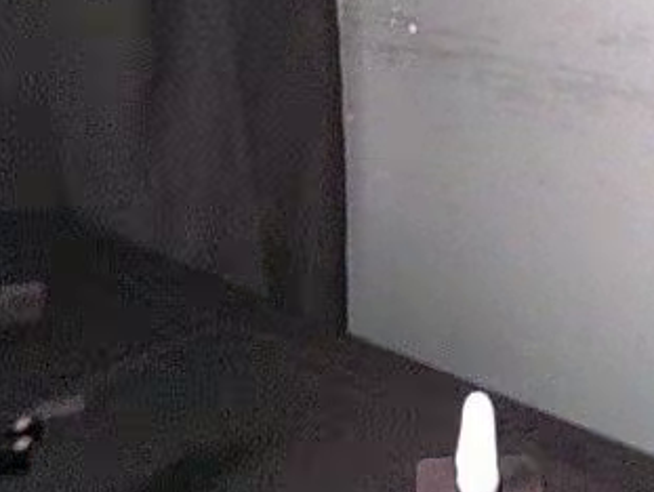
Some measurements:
Estimate how far from the lens pixel (190, 213) is.
A) 240.8 centimeters
B) 95.6 centimeters
C) 151.7 centimeters
B

How far away does pixel (257, 137) sit from the point where this was shot?
A) 178.7 centimeters
B) 94.1 centimeters
B

Compute the depth of pixel (549, 51) in camera coordinates.
A) 76.3 centimeters
B) 37.0 centimeters
A

